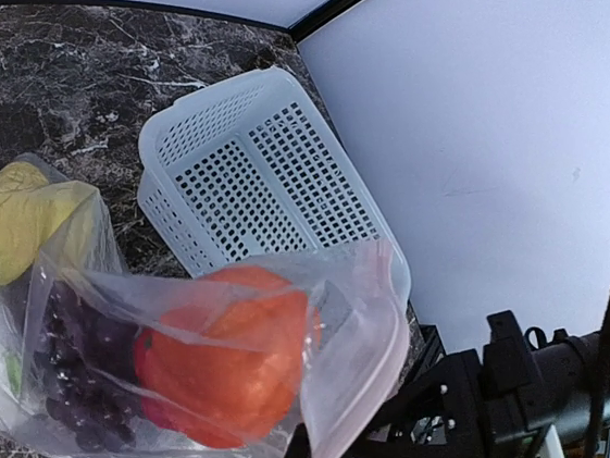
1. How much distance separates the camera from point 295,37 (centimeters)? Round it.
74
2. I want to know how far point 187,66 is from the camera. Use centimeters. Round it.
46
3. Depth estimate for point 486,438, please. Use centimeters. Round it.
13
4. How far does the camera sit from point 121,226 (centimeters)? Round it.
33
5. Between point 372,124 and point 187,66, how far is it (centimeters)? Round it.
42
